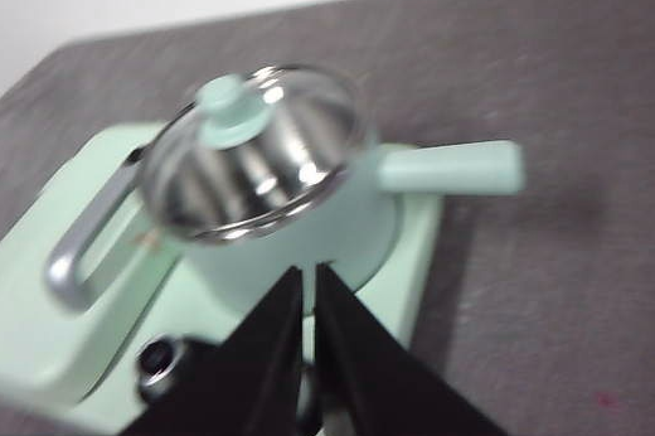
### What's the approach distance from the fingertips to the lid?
0.221 metres

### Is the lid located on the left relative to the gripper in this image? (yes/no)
Yes

